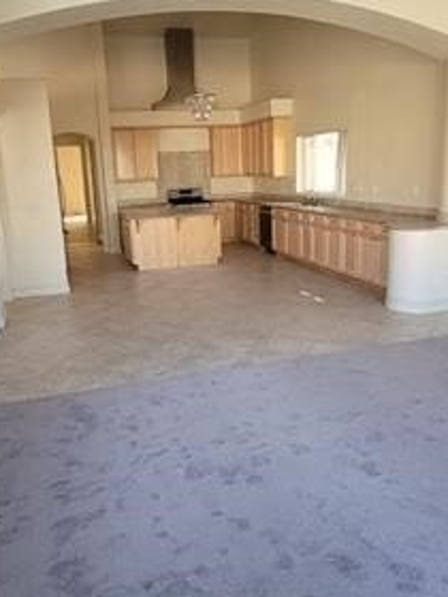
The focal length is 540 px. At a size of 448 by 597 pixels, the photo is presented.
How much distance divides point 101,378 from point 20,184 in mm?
3694

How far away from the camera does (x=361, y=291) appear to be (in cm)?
664

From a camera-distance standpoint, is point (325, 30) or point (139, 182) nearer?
point (325, 30)

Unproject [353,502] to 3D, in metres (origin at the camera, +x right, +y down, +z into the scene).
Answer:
(0.60, 0.95, 2.55)

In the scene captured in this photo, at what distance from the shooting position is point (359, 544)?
227 cm

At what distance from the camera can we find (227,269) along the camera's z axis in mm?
8087

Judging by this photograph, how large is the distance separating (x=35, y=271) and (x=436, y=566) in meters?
6.06

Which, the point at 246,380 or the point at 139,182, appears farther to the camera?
the point at 139,182

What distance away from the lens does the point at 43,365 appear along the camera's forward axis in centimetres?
451

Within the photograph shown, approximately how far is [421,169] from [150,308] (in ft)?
11.7

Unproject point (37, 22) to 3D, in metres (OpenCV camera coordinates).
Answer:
(-1.43, -2.10, 4.09)

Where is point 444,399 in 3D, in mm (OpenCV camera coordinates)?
(1446, 666, 3592)

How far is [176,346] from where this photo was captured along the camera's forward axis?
4.84 meters

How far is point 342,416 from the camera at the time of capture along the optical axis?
3.41m

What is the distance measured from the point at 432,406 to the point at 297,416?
2.88ft

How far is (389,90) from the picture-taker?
6.83m

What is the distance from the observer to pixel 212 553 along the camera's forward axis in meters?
2.23

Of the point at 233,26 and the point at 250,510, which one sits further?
the point at 233,26

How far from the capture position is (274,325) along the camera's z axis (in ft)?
17.6

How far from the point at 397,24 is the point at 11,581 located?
199 inches

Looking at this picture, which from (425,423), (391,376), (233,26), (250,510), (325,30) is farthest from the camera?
(233,26)

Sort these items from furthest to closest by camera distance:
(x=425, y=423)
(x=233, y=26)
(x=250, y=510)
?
(x=233, y=26) → (x=425, y=423) → (x=250, y=510)

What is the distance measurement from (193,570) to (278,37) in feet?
29.7
